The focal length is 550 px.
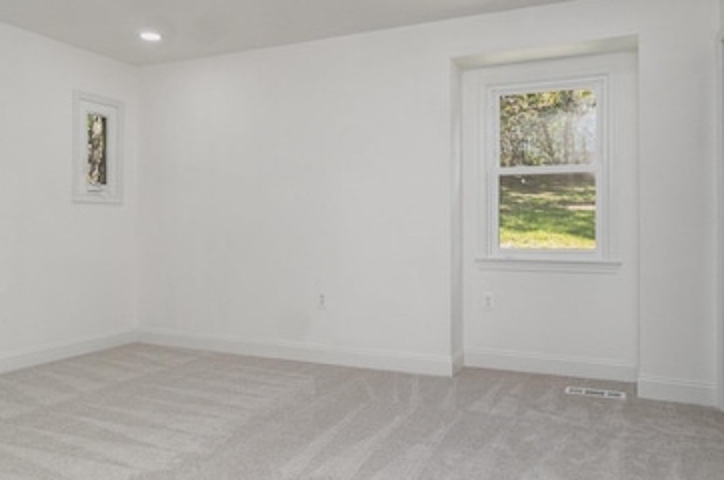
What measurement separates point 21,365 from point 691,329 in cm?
497

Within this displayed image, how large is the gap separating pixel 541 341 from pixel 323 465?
2.23m

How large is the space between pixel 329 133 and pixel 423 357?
1991 mm

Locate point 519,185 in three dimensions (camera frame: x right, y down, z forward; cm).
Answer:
(126, -45, 438)

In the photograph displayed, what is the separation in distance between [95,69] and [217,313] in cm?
252

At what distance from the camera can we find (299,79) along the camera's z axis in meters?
4.76

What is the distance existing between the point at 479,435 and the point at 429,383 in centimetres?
101

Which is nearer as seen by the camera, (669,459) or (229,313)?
(669,459)

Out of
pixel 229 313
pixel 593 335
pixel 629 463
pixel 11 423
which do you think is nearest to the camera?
pixel 629 463

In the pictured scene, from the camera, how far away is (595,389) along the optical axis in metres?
3.85

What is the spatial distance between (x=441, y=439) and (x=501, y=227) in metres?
1.96

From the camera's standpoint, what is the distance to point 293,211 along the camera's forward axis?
15.9 feet

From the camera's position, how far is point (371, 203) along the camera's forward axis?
4536 millimetres

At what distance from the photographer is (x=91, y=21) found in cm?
422

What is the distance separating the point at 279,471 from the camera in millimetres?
2688

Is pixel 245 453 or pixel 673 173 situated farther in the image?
pixel 673 173

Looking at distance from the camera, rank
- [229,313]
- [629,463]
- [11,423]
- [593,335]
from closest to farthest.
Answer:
[629,463], [11,423], [593,335], [229,313]

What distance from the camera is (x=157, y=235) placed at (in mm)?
5517

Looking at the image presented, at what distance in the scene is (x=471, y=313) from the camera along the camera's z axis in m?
4.53

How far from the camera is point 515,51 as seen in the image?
13.2ft

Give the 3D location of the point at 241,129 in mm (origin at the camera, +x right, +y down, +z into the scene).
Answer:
(-1105, -1029, 5051)

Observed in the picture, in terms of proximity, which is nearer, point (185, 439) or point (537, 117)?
point (185, 439)

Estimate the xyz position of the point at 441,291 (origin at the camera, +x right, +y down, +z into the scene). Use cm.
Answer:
(61, 38, 429)
